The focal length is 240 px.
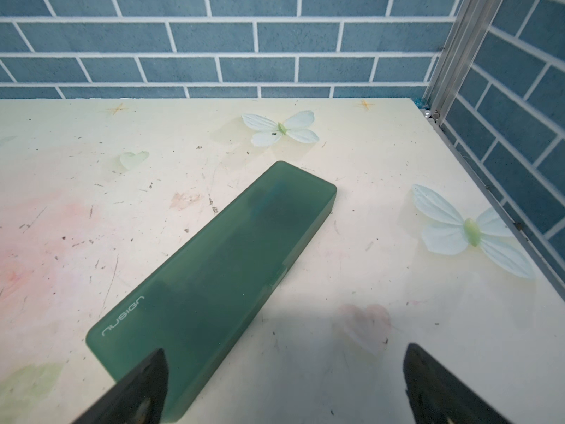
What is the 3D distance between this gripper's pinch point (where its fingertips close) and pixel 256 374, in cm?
7.0

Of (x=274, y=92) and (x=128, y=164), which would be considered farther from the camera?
(x=274, y=92)

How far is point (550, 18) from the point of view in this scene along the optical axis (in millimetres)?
257

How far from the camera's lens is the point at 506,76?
0.30 metres

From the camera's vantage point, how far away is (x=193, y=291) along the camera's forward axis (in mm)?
157

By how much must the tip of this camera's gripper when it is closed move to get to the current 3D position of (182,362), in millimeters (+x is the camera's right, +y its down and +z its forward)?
(-55, 26, 39)

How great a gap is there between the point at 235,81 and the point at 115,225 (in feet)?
0.91

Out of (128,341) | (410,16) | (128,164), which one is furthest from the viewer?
(410,16)

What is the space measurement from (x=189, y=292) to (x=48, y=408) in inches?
3.84

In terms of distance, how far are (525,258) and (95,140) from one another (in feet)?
1.59

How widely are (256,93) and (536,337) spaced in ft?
1.36

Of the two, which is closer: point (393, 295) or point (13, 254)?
point (393, 295)

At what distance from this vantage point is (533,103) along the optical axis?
0.902 ft

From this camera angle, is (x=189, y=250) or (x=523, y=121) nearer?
(x=189, y=250)

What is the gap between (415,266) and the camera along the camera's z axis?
197mm

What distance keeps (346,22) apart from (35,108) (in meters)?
0.48

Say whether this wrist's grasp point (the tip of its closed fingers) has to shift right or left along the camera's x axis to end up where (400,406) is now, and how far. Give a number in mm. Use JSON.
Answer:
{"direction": "right", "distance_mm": 71}

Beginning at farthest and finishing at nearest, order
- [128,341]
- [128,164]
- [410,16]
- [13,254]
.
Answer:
[410,16] → [128,164] → [13,254] → [128,341]

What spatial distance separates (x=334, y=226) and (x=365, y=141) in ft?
0.50

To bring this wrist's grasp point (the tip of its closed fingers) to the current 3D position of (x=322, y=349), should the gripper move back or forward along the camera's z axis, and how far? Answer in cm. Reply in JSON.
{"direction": "forward", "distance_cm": 6.3}

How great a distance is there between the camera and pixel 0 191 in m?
0.25

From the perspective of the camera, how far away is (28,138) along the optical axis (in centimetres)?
31.9

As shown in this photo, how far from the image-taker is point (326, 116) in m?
0.36

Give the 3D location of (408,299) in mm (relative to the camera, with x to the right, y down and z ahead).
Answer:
(95, 62, 178)

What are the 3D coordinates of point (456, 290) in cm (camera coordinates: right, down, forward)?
(13.5, 5.7, 18.4)

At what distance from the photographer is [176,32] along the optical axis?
0.34 m

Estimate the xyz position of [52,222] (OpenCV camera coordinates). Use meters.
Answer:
(-0.219, 0.010, 0.224)
